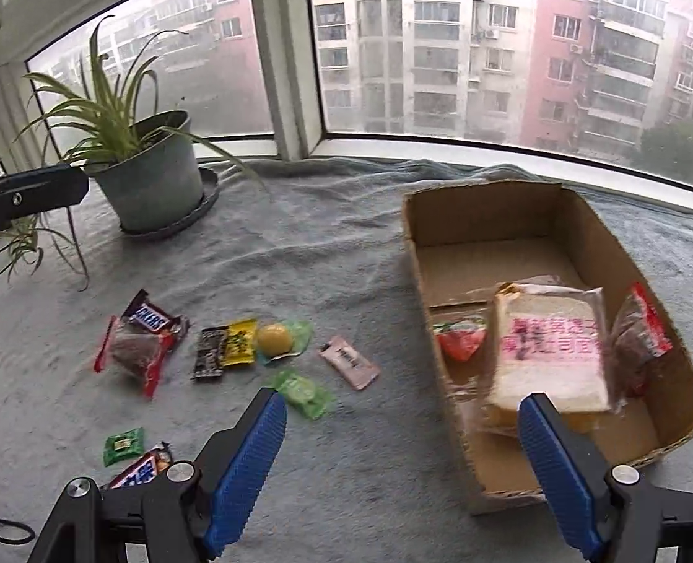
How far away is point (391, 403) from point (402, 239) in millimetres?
170

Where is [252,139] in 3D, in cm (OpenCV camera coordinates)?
(-14.2, -20.9, 52.9)

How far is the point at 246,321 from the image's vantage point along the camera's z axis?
0.31 meters

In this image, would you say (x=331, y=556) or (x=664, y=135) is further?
(x=664, y=135)

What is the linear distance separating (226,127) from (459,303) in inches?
17.53

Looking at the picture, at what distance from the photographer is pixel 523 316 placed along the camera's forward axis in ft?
0.78

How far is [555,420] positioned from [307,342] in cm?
22.7

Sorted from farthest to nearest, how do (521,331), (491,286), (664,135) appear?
1. (664,135)
2. (491,286)
3. (521,331)

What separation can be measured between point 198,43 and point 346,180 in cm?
30.7

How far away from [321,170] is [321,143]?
0.174 ft

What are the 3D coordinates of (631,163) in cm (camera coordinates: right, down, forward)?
(36.4, -16.1, 38.0)

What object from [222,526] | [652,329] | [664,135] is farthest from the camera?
[664,135]

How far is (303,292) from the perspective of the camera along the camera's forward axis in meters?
0.33

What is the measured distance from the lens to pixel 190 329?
32.0 centimetres

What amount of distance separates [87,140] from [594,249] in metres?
0.55

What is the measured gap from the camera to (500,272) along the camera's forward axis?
31.7 centimetres

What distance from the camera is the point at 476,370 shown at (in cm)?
24.5

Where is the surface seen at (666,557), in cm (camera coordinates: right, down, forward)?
(19.7, 17.8, 12.8)

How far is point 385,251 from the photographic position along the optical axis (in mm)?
356

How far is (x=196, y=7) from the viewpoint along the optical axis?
1.295ft

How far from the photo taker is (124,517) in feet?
0.20

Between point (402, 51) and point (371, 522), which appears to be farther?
point (402, 51)

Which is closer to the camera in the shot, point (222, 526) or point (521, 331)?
point (222, 526)
